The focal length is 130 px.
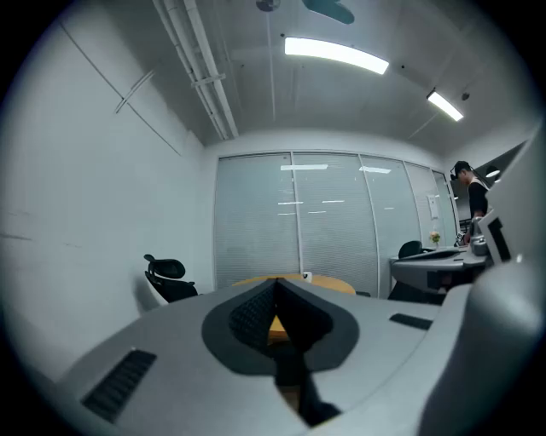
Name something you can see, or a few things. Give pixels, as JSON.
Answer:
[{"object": "table", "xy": [328, 285]}, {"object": "person", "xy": [471, 200]}]

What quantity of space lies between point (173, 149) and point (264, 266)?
1670mm

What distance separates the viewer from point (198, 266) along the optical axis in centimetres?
141.6

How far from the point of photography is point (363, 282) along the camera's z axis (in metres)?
1.359

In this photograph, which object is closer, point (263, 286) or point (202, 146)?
point (263, 286)

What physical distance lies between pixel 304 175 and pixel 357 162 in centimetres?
89.2

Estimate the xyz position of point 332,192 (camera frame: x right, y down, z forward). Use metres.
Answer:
(0.767, -0.344, 1.573)

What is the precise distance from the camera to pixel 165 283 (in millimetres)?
612

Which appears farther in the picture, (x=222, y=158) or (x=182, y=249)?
(x=222, y=158)

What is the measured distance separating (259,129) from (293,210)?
4.494ft

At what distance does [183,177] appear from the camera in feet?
4.265

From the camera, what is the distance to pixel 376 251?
55.92 inches

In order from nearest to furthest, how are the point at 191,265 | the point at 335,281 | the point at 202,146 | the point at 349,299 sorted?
the point at 349,299 < the point at 335,281 < the point at 191,265 < the point at 202,146

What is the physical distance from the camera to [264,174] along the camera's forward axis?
1.637m

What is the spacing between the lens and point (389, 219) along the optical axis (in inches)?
58.51

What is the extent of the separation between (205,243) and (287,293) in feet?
5.389

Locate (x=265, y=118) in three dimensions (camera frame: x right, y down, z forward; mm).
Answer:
(-125, -1631, 1790)

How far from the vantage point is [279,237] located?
150.6 centimetres
